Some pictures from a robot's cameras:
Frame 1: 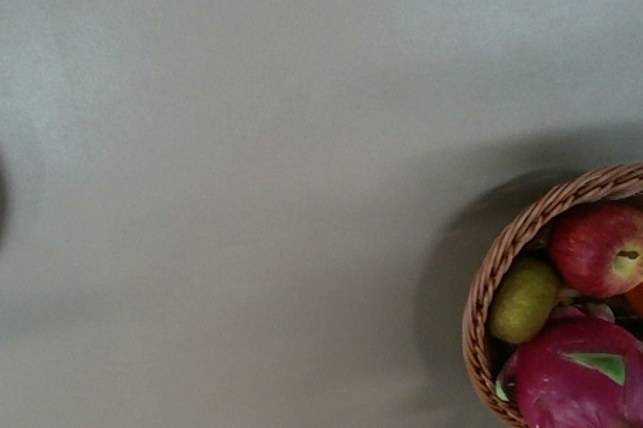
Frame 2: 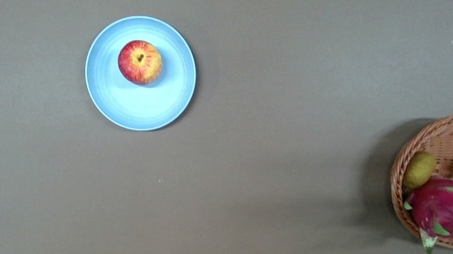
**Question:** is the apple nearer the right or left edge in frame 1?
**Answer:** Right.

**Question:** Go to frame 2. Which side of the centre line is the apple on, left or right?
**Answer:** Left.

